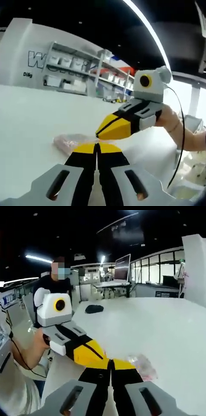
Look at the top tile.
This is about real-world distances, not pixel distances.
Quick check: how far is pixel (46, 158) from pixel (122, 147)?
0.20 meters.
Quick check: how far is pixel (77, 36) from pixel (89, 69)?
1.58 meters.
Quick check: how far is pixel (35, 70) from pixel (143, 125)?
3.14 meters.
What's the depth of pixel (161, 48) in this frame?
2.07 meters.
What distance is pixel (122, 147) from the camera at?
0.23 meters.
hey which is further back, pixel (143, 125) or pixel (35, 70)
Pixel (35, 70).
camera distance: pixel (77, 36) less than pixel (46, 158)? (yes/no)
No.
